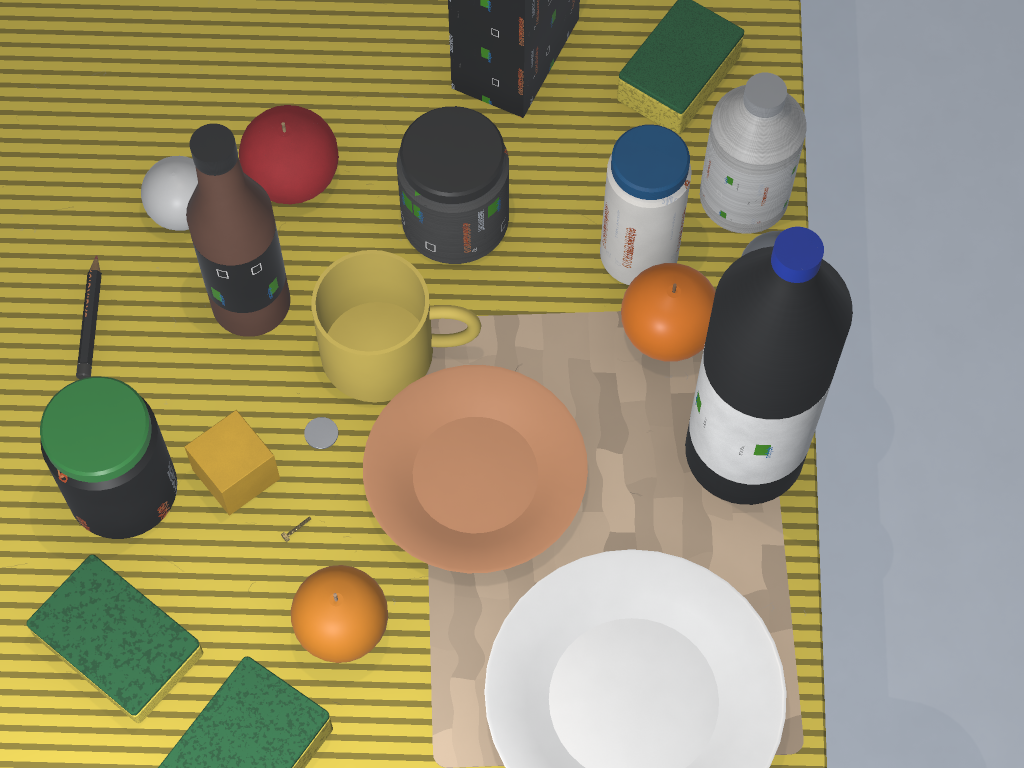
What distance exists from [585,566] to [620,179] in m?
0.273

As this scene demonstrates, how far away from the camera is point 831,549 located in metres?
2.211

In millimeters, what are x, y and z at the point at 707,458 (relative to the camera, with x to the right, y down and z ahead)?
(138, 53, 1482)

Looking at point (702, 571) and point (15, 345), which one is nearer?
point (702, 571)

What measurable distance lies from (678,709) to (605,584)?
0.101m

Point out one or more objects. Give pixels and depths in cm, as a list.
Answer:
- jar [644, 201]: 147.9 cm

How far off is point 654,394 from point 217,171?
377mm

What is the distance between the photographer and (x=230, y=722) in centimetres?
141.6

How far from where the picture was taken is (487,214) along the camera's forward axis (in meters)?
1.545

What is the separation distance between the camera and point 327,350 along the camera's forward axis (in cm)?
150.7

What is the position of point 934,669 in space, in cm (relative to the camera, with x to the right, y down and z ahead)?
(43.4, 29.3, 215.8)

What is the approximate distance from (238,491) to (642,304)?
1.051 ft

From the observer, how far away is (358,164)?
1.641 m

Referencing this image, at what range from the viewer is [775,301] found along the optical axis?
1283 millimetres

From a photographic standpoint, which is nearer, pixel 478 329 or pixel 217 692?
pixel 217 692

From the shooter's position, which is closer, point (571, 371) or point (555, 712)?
point (555, 712)

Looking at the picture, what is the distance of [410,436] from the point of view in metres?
1.535

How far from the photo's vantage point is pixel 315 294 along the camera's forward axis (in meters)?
1.501
